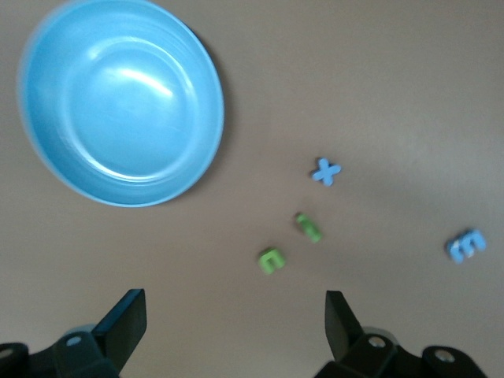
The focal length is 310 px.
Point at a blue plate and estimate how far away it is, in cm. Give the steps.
Location: (120, 101)
Opposite edges: (19, 103), (223, 103)
Size in the image = 223 − 19 = 204 px
Actual size ≈ 19.9 cm
Depth = focal length × actual size / size in the image = 310 × 19.9 / 204 = 30.2 cm
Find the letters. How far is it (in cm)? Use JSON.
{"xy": [269, 261], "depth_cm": 35.6}
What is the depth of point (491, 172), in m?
0.326
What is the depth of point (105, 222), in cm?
35.2
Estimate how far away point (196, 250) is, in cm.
35.7
